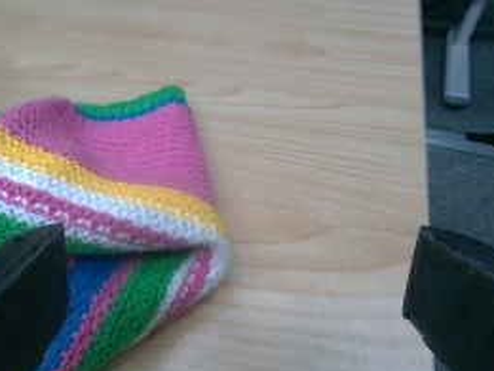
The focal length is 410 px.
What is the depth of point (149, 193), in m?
0.149
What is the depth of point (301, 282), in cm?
16.8
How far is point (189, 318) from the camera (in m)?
0.159
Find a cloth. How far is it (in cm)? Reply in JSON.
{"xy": [80, 217], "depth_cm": 13.5}
